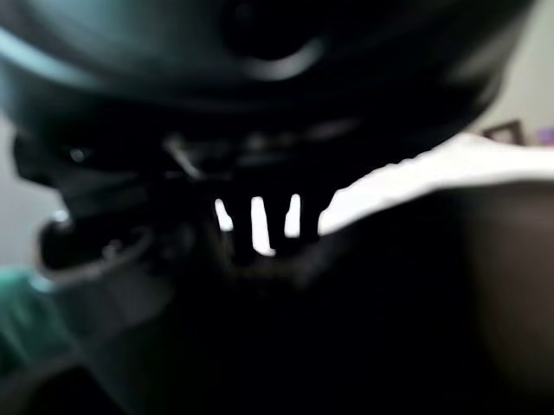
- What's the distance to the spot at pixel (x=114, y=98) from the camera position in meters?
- ~0.042m.
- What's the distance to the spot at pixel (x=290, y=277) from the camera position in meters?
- ~0.069m.
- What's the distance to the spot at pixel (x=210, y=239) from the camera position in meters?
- ~0.062m.
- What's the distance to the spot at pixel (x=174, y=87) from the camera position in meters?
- ~0.042m.
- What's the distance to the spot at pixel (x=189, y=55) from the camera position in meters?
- ~0.041m.
